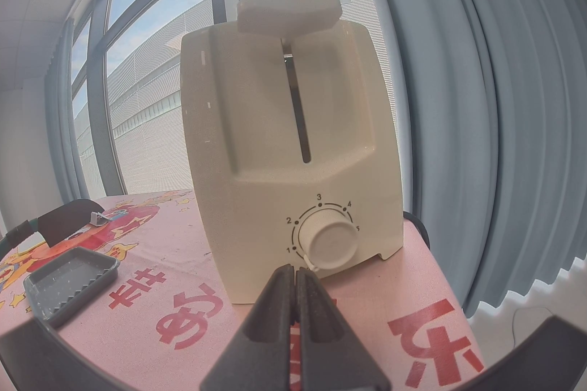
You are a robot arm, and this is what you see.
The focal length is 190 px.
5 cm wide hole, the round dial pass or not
yep

